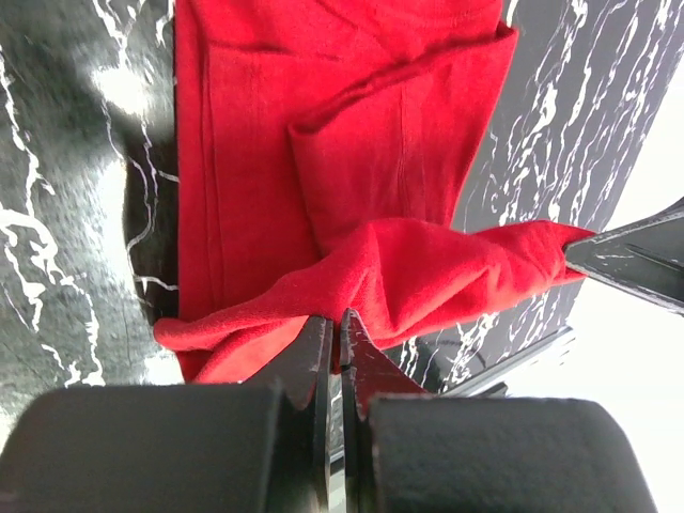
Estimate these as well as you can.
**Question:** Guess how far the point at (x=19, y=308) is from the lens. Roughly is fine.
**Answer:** 21 centimetres

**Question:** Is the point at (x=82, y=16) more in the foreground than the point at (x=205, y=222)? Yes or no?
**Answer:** yes

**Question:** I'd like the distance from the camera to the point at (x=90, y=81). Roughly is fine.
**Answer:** 18 centimetres

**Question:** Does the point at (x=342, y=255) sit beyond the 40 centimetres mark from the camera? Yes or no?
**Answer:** no

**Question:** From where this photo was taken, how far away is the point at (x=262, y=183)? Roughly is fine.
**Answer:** 25 centimetres

